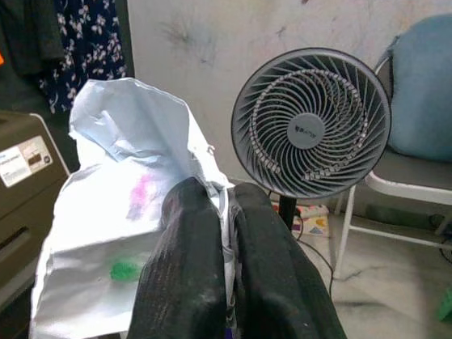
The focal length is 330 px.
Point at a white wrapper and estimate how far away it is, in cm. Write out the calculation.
Pixel: (124, 243)
Edges: (111, 333), (165, 92)
Size in the image = sqrt((165 - 111)**2 + (333 - 92)**2) = 247 px
Physical size ~ 8.0 cm
Distance = focal length * physical size / size in the image = 330 * 8.0 / 247 = 10.7 cm
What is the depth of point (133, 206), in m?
0.115
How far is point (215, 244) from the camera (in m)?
0.065
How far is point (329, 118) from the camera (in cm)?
54.8
